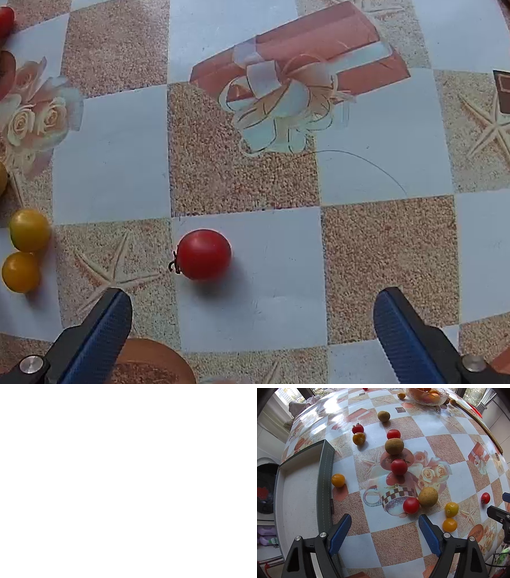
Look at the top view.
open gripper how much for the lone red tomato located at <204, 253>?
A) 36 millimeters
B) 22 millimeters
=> B) 22 millimeters
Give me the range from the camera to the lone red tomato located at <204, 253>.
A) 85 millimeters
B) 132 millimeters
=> B) 132 millimeters
